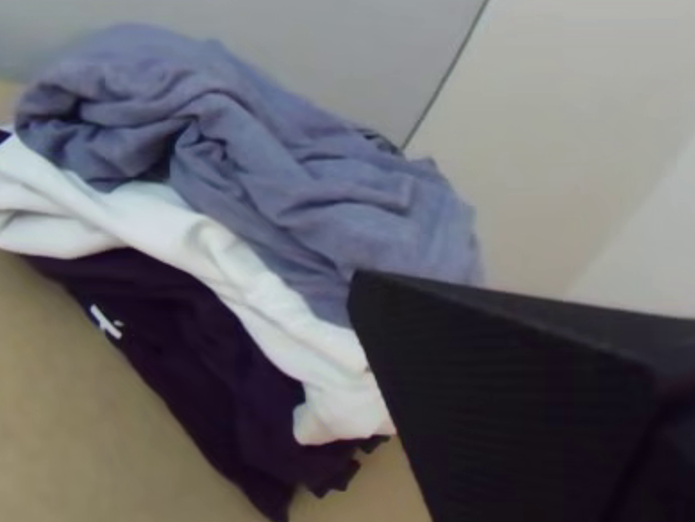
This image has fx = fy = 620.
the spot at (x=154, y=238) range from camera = 0.289 m
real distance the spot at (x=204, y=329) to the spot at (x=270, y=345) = 0.045 m
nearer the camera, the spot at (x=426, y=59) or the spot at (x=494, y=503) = The spot at (x=494, y=503)
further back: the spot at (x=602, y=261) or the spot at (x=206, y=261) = The spot at (x=602, y=261)
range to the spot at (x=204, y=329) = 0.321 m
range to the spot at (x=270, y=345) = 0.298 m
